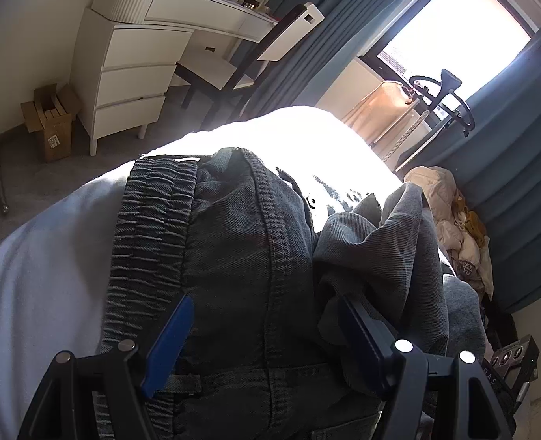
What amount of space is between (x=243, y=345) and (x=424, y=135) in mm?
1565

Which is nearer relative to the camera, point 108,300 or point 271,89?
point 108,300

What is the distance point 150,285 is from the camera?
129mm

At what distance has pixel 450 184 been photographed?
3.700 feet

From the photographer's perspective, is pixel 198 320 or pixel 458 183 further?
pixel 458 183

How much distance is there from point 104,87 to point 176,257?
85.4cm

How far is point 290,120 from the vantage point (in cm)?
44.0

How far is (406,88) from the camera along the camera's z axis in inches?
38.77

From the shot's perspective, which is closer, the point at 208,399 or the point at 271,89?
the point at 208,399

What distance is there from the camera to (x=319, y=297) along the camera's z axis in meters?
0.14

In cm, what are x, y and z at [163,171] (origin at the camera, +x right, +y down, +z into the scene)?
(-7.5, -3.5, 15.7)

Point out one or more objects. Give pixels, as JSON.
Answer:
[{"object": "bed", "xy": [22, 291]}, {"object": "curtain", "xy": [527, 189]}]

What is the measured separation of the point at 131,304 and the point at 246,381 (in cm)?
8.4

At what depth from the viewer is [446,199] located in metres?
1.04

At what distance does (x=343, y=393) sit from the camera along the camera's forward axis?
131 mm

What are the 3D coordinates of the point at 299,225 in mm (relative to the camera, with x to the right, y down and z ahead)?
(19, 3, 158)

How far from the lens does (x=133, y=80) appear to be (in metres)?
0.69

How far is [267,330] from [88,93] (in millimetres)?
1002
